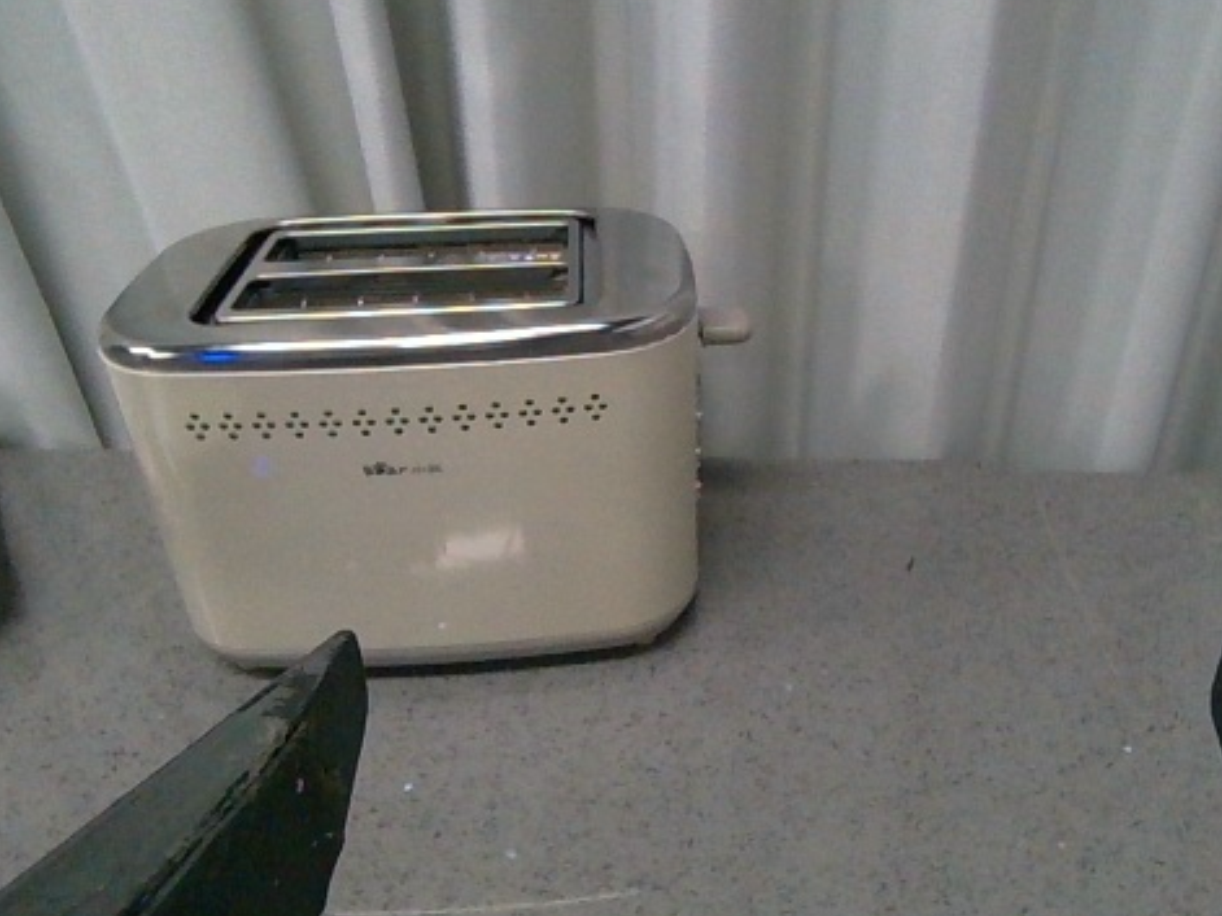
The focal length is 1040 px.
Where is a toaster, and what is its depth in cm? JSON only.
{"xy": [411, 442], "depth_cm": 42.6}
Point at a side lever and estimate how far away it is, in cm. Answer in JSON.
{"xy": [725, 323], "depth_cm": 52.1}
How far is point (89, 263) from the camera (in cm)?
66.0
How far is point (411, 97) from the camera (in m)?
0.59
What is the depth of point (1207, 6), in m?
0.53
